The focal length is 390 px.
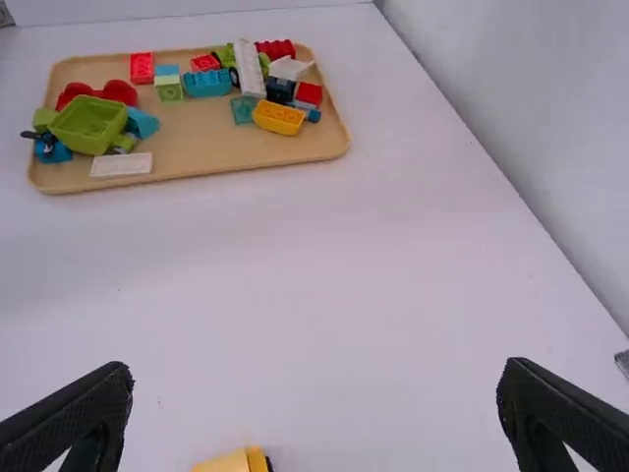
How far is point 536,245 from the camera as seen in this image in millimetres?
439

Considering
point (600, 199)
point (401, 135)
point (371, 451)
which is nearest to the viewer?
point (371, 451)

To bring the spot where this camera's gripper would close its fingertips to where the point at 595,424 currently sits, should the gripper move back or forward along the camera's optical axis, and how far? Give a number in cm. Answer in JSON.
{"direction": "back", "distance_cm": 3.1}

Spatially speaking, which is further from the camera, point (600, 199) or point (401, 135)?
point (401, 135)

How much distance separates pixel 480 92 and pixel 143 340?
537 mm

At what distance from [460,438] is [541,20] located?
17.93 inches

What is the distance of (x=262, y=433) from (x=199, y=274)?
0.527 feet

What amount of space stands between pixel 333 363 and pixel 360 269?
102 millimetres

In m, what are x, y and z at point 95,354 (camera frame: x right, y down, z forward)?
(-0.192, 0.099, 0.333)

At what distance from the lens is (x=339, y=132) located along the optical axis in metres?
0.520

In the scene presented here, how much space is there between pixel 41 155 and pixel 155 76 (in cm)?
17.7

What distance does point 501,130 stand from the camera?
0.526m

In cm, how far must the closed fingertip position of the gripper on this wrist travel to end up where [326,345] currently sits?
26.5

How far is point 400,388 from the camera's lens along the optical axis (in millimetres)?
335

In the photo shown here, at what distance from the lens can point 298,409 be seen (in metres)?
0.320

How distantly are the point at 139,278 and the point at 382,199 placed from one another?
281 millimetres

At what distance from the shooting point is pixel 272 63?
1.779ft

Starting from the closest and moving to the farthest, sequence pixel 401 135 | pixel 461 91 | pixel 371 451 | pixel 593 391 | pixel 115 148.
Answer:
1. pixel 371 451
2. pixel 593 391
3. pixel 115 148
4. pixel 401 135
5. pixel 461 91

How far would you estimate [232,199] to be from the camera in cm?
44.4

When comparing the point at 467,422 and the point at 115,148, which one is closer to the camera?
the point at 467,422

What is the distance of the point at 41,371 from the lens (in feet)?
1.058

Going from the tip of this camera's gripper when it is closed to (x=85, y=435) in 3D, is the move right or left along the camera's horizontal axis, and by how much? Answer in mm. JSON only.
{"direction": "left", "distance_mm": 48}

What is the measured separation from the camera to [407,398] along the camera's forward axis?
1.085 ft

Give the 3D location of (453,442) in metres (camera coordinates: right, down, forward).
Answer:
(0.113, 0.165, 0.313)

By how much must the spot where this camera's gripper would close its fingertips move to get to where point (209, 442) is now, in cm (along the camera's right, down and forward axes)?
(-8.4, 12.4, 20.6)

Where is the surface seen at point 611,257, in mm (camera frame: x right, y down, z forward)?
(316, 18, 407)

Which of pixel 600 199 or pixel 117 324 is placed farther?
pixel 600 199
